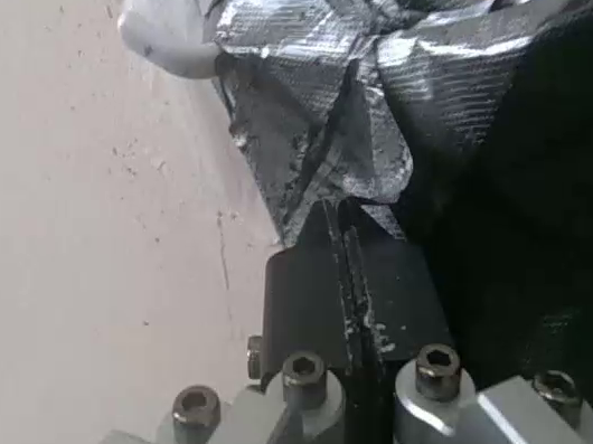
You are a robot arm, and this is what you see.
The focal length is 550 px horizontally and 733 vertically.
What's the distance to the silver tape near (310, 93) from the camera position in mm?
=> around 125 mm
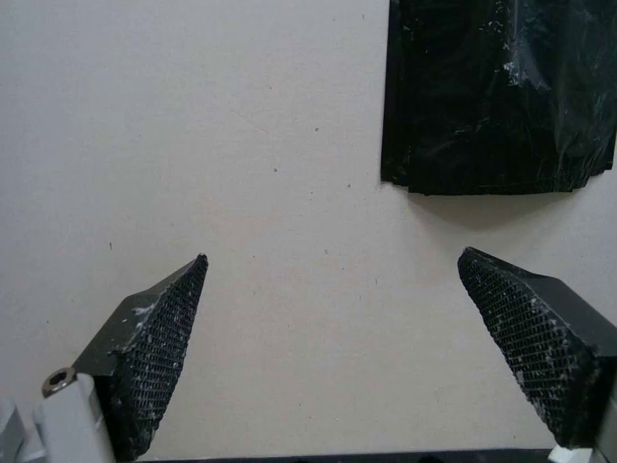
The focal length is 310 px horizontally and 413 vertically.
What's the distance to the surface at (491, 69) from the camera position in mm?
=> around 377 mm
